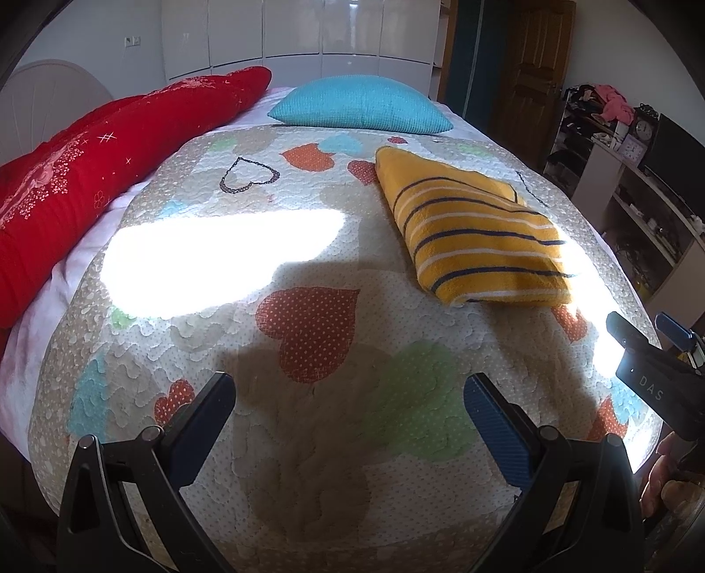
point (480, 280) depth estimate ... 19.5 centimeters
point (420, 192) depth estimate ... 25.5 centimeters
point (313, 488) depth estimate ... 14.0 centimeters
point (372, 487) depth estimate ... 14.2 centimeters
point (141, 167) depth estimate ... 39.2 centimeters
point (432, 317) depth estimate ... 23.2 centimeters
